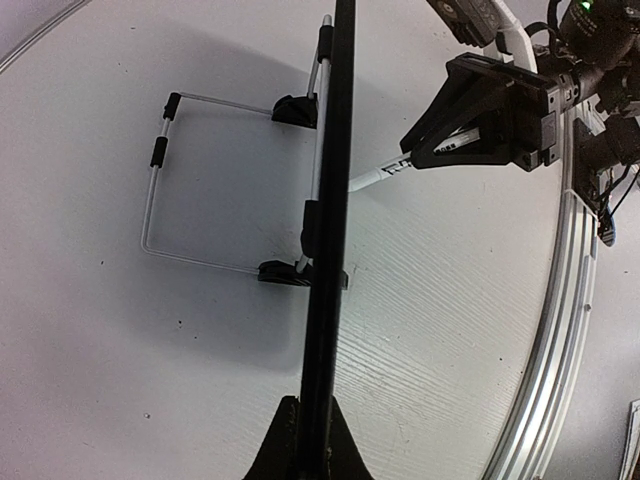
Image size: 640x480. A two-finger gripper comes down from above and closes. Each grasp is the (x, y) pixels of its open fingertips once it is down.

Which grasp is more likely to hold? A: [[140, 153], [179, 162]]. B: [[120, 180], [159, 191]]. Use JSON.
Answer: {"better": "A", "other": "misses"}

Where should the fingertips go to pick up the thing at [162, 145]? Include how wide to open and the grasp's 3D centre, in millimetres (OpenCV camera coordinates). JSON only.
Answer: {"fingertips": [[143, 152], [178, 157]], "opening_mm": 33, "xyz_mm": [-134, -70, 277]}

